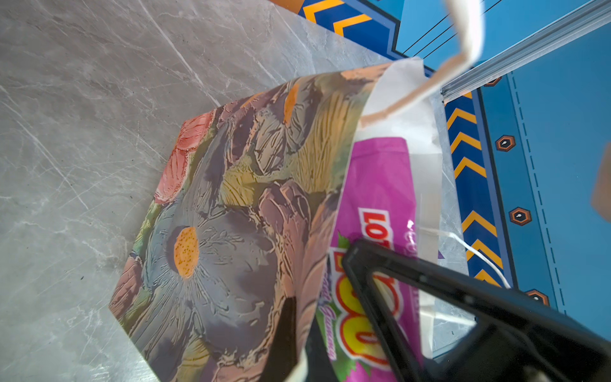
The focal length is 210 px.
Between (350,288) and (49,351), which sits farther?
(49,351)

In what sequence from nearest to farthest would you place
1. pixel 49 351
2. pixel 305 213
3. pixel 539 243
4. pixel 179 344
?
pixel 305 213 → pixel 179 344 → pixel 49 351 → pixel 539 243

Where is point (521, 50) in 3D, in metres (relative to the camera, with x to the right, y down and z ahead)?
(0.606, -0.349, 0.581)

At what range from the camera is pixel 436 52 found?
2.006ft

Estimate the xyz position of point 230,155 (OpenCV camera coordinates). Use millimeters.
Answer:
(-48, -21, 152)

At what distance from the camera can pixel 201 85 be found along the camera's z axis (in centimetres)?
35.4

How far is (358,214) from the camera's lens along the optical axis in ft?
0.35

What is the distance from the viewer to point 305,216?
9.5 cm

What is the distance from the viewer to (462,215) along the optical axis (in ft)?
2.31

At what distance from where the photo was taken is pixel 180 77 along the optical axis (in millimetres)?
340

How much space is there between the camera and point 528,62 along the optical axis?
0.59m

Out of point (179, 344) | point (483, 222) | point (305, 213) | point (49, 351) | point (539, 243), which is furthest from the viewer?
point (483, 222)

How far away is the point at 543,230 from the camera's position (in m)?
0.55

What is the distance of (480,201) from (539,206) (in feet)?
0.42

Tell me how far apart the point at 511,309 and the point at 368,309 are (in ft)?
0.16

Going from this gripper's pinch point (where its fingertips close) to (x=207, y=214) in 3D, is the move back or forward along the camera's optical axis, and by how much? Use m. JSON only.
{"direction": "forward", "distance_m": 0.055}

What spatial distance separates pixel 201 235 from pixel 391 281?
0.12m

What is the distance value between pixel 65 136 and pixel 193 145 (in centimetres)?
18.8

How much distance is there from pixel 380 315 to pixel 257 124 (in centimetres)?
12.1

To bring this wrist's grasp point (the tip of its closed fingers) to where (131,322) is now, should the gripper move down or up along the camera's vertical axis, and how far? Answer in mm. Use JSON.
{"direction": "down", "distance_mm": 57}

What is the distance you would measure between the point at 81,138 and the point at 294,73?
0.36 meters

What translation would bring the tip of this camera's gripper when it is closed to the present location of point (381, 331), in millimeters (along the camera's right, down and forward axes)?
(38, 9, 0)

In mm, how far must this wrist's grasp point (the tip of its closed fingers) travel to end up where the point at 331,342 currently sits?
37

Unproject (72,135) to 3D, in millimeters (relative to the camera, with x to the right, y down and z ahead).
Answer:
(-286, -62, 270)

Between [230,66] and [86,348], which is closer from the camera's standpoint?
[86,348]

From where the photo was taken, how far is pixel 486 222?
64.6 cm

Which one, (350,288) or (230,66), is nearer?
(350,288)
